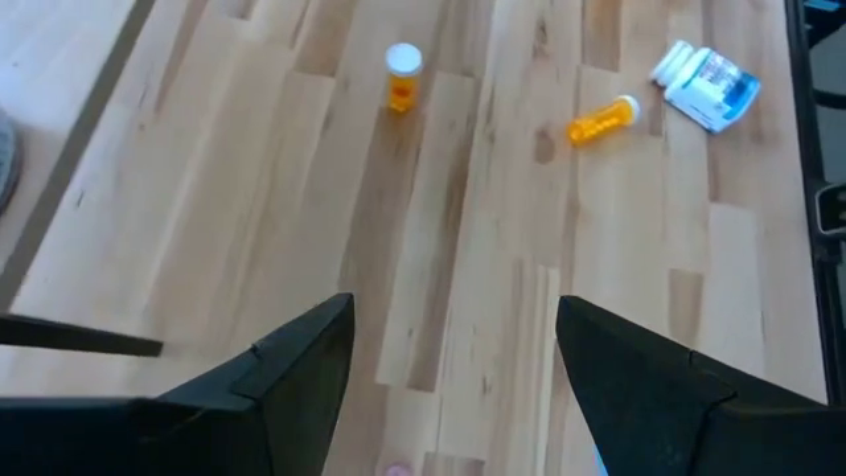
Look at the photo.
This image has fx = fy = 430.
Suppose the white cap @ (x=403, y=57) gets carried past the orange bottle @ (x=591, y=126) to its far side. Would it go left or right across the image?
Right
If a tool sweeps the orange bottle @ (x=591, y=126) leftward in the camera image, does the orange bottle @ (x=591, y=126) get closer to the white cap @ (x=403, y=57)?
Yes
